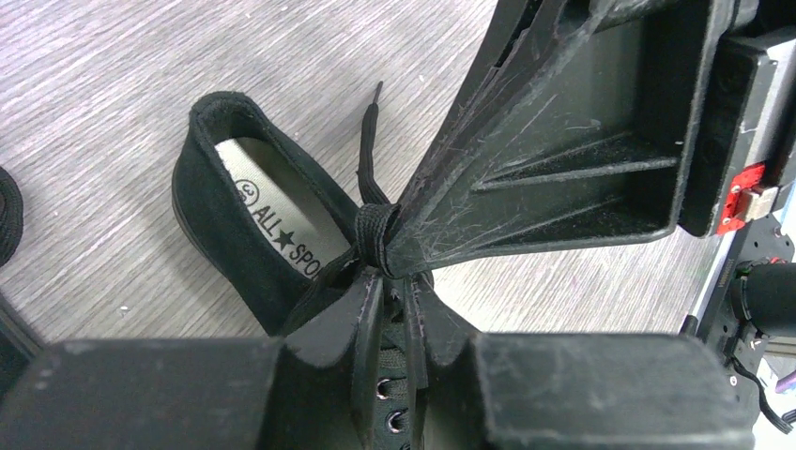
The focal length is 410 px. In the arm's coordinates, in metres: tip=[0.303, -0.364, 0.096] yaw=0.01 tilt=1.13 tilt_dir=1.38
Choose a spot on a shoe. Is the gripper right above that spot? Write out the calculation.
Shoe: at (280, 229)
Going straight down, the gripper lands at: (334, 288)
Gap right in the image: about -0.033 m
Gap up in the image: about 0.026 m
Image right, in the arm's axes = (cos(yaw), sin(yaw)) = (cos(0.01), sin(0.01)) = (1.000, 0.010)
Image up, in the arm's axes = (-sin(yaw), cos(yaw)) = (-0.010, 1.000)
Move = gap right * image right + gap up * image up = -0.033 * (1.000, 0.010) + 0.026 * (-0.010, 1.000) = (-0.033, 0.026) m
Goal = tip + move = (0.303, -0.364) + (-0.033, 0.026) = (0.270, -0.338) m
Distance to move = sqrt((-0.033)^2 + 0.026^2) = 0.042 m
Lined up (within 0.02 m)? 0.042 >= 0.02, so no
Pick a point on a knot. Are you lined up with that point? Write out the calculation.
Knot: at (374, 219)
Going straight down, the gripper lands at: (334, 288)
Gap right in the image: about -0.016 m (measured parallel to the ground, though from here the point appears right of the landing spot)
Gap up in the image: about 0.013 m
Image right, in the arm's axes = (cos(yaw), sin(yaw)) = (cos(0.01), sin(0.01)) = (1.000, 0.010)
Image up, in the arm's axes = (-sin(yaw), cos(yaw)) = (-0.010, 1.000)
Move = gap right * image right + gap up * image up = -0.016 * (1.000, 0.010) + 0.013 * (-0.010, 1.000) = (-0.016, 0.013) m
Goal = tip + move = (0.303, -0.364) + (-0.016, 0.013) = (0.287, -0.351) m
Distance to move = sqrt((-0.016)^2 + 0.013^2) = 0.021 m
Lined up (within 0.02 m)? 0.021 >= 0.02, so no
